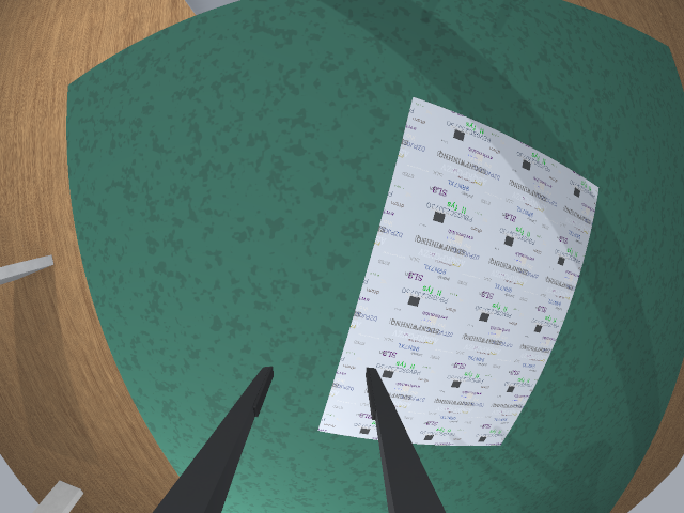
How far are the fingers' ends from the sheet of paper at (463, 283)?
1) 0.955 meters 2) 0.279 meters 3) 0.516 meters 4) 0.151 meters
4)
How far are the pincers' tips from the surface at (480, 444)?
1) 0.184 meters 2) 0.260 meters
2)
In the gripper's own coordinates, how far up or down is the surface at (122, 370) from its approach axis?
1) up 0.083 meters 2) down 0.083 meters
2)
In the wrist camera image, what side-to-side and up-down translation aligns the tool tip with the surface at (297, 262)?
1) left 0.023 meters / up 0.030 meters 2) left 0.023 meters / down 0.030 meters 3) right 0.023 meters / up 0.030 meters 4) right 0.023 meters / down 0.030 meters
1)
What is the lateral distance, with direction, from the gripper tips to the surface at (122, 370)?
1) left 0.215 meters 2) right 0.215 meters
1)
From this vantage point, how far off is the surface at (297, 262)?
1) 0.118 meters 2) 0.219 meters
2)
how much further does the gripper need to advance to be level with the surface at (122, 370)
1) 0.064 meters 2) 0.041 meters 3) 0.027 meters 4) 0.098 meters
4)
